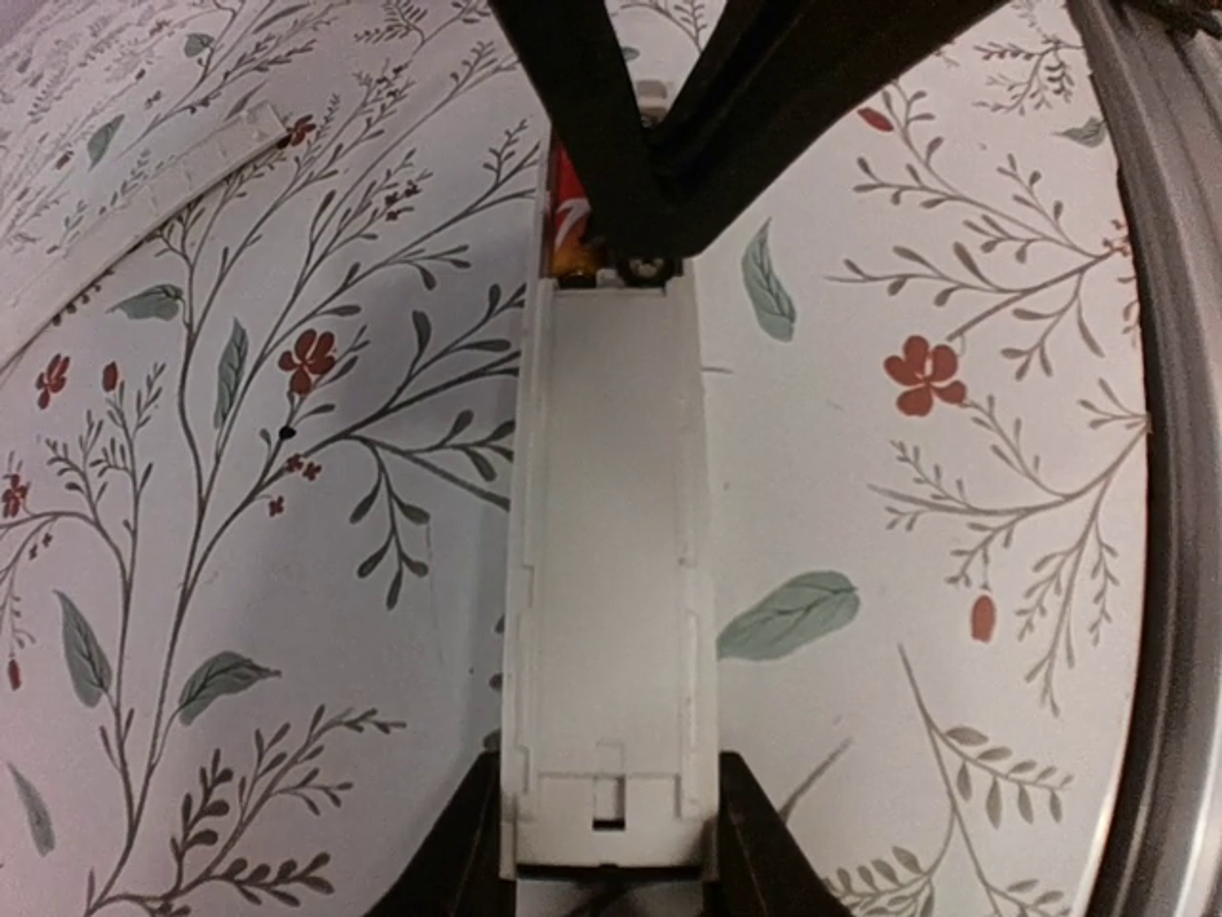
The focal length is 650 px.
**Question:** How far is the strip from where the picture was taken in mm?
**Answer:** About 161mm from the camera.

**Question:** How far is the white remote control from where the picture was taken in mm?
**Answer:** About 89mm from the camera.

**Question:** Check whether the white remote control measures more than 60mm from side to side.
**Answer:** no

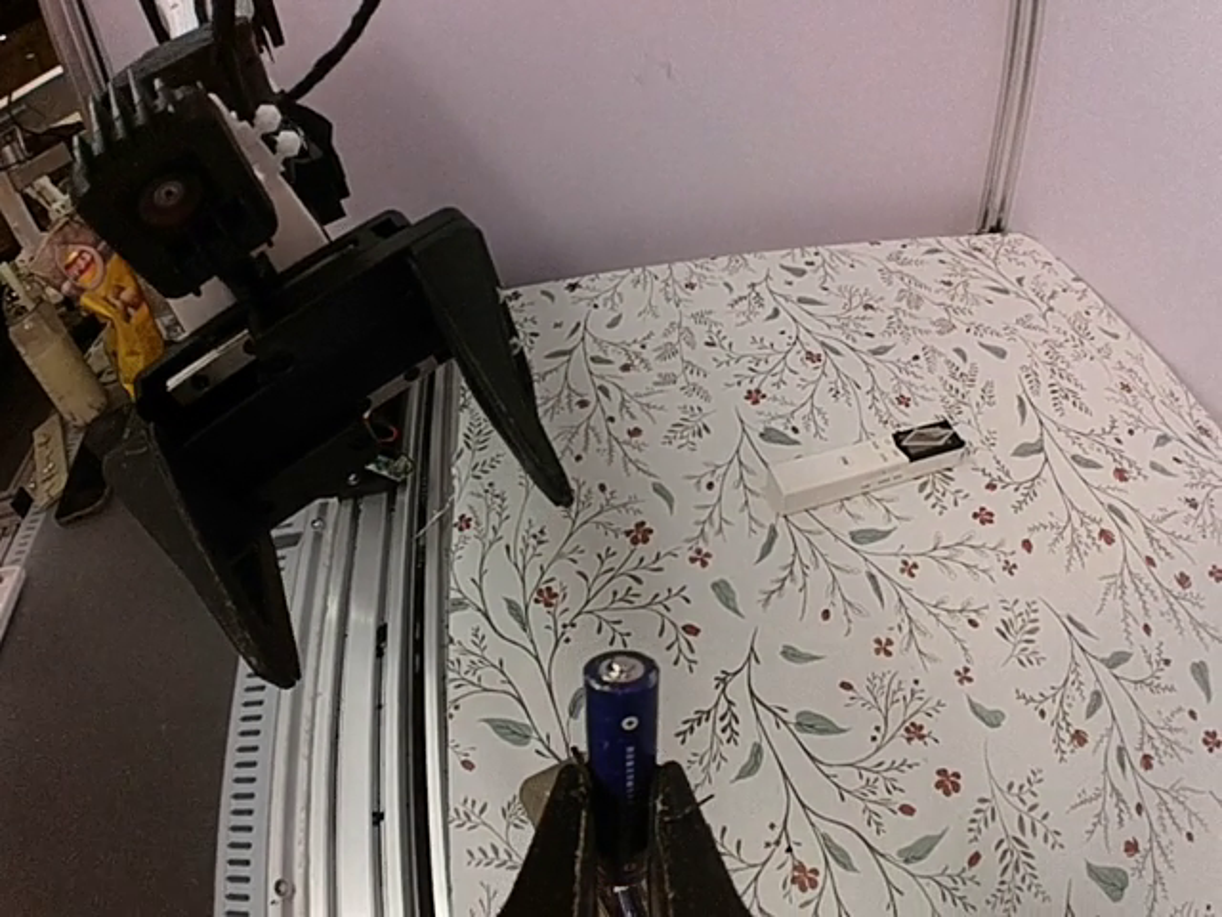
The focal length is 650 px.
**Question:** How far is the blue battery from where the picture was taken in mm?
**Answer:** About 81mm from the camera.

**Question:** How far is the white bar from where the picture was taken in mm?
**Answer:** About 430mm from the camera.

**Question:** Check whether the white bar measures more than 60mm from side to side.
**Answer:** no

